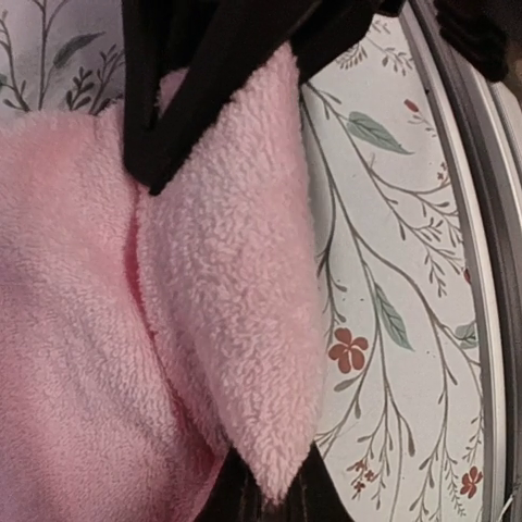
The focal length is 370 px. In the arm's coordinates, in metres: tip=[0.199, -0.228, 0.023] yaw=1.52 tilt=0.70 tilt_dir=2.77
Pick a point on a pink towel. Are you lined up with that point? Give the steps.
Pink towel: at (122, 334)
Going straight down, the gripper lands at: (256, 424)
Error right in the picture ≈ -0.042 m
Error up in the picture ≈ 0.030 m
Picture right, in the arm's axes = (cos(yaw), sin(yaw)) = (cos(1.52), sin(1.52)) = (0.051, 0.999)
Picture up, in the arm's axes = (-sin(yaw), cos(yaw)) = (-0.999, 0.051)
Move = error right * picture right + error up * picture up = -0.042 * (0.051, 0.999) + 0.030 * (-0.999, 0.051) = (-0.032, -0.040) m
Target = tip + move = (0.199, -0.228) + (-0.032, -0.040) = (0.167, -0.268) m
Distance to move = sqrt((-0.032)^2 + (-0.040)^2) = 0.051 m
Lined up (within 0.02 m)? 0.051 >= 0.02, so no
